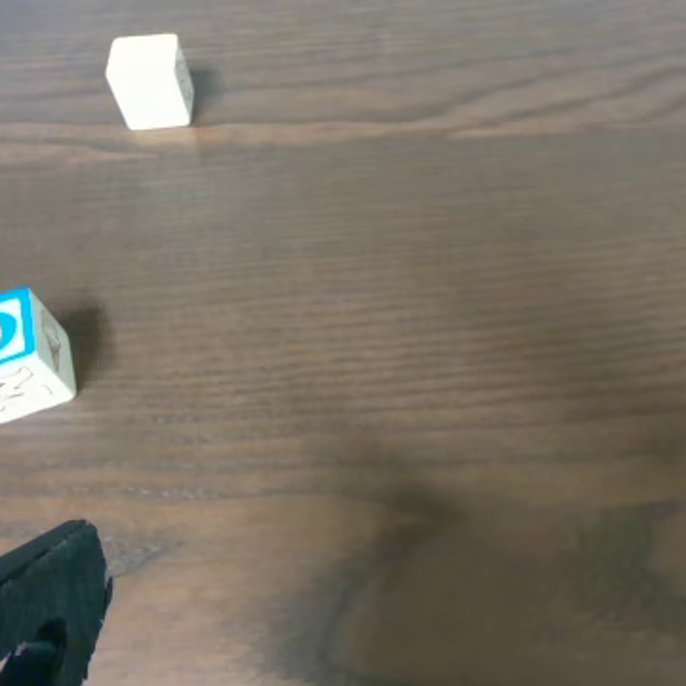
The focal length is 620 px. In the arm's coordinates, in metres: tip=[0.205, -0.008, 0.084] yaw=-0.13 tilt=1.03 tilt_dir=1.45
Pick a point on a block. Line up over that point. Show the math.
Block: at (2, 340)
Where the gripper would land: (402, 655)
Gap right in the image ≈ -0.127 m
Gap up in the image ≈ 0.085 m
Image right, in the arm's axes = (cos(yaw), sin(yaw)) = (cos(-0.13), sin(-0.13)) = (0.992, -0.130)
Image up, in the arm's axes = (-sin(yaw), cos(yaw)) = (0.130, 0.992)
Move = gap right × image right + gap up × image up = -0.127 × (0.992, -0.130) + 0.085 × (0.130, 0.992) = (-0.115, 0.101) m
Goal = tip + move = (0.205, -0.008) + (-0.115, 0.101) = (0.090, 0.093) m
Length of the move = √((-0.115)² + 0.101²) = 0.153 m
Lined up already (within 0.02 m)? 0.153 ≥ 0.02, so no
